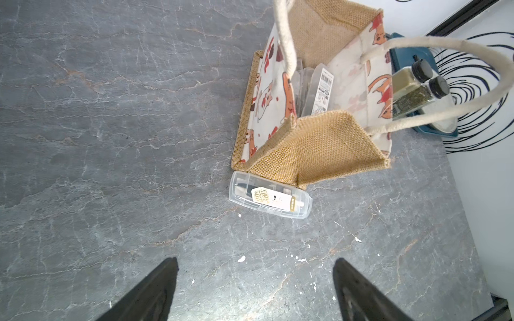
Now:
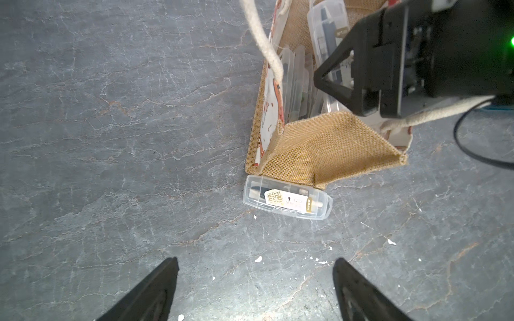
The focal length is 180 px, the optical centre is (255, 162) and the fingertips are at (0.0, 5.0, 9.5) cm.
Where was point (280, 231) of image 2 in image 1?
[263, 230]
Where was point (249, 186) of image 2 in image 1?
[235, 183]
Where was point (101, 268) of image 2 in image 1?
[46, 277]
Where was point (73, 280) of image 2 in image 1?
[1, 295]
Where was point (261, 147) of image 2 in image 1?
[251, 143]
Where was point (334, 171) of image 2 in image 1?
[318, 172]
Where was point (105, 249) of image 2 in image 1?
[53, 253]
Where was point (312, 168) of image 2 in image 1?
[296, 168]
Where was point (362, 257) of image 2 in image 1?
[335, 253]
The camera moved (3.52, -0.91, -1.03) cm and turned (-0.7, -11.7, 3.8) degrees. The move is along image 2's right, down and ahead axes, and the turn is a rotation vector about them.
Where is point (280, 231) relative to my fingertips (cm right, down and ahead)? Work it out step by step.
In image 1: (263, 230)
Lens distortion: small
With the camera's turn undone = (263, 230) rotated by (0.7, 11.7, -3.8) degrees = (305, 228)
Disparity in x = 305 - 280 = 25 px
Pixels from centre = 305 - 255 = 50 px
Depth = (focal length * move right - pixels from centre * move ahead) / disparity = (180 * 3.52 - 50 * (-1.03)) / 25 = (633.6 - (-51.5)) / 25 = 685.1 / 25 = 27.4 cm
Right of the camera: about 3.7 cm
Down from the camera: about 9.9 cm
Offset = (right, down, depth) - fingertips = (3.7, 9.9, 27.4) - (0.0, 5.0, 9.5) = (3.7, 4.9, 17.9) cm
Would closing now pinch that exact spot? no
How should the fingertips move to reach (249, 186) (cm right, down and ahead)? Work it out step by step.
In image 1: (235, 183)
Lens distortion: small
With the camera's turn undone = (235, 183) rotated by (0.7, 11.7, -3.8) degrees = (273, 181)
Disparity in x = 273 - 249 = 24 px
Pixels from centre = 273 - 255 = 18 px
Depth = (focal length * move right - pixels from centre * move ahead) / disparity = (180 * 3.52 - 18 * (-1.03)) / 24 = (633.6 - (-18.54)) / 24 = 652.14 / 24 = 27.2 cm
Right of the camera = (x - centre x) * depth / focal length = (249 - 255) * 27.2 / 180 = -0.9 cm
Down from the camera = (y - centre y) * depth / focal length = (186 - 162) * 27.2 / 180 = 3.6 cm
Offset = (right, down, depth) - fingertips = (-0.9, 3.6, 27.2) - (0.0, 5.0, 9.5) = (-0.9, -1.4, 17.7) cm
Would closing now pinch that exact spot? no
